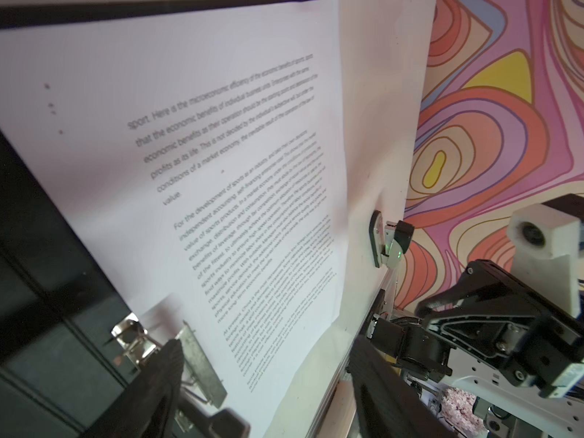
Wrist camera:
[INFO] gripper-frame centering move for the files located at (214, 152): 23 mm left, 59 mm up
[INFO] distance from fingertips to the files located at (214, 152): 91 mm
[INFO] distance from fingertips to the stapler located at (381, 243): 424 mm
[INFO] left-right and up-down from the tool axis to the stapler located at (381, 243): 226 mm right, 159 mm down
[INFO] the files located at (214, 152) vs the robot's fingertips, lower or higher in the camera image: higher
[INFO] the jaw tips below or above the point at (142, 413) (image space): above
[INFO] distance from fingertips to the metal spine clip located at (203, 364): 77 mm
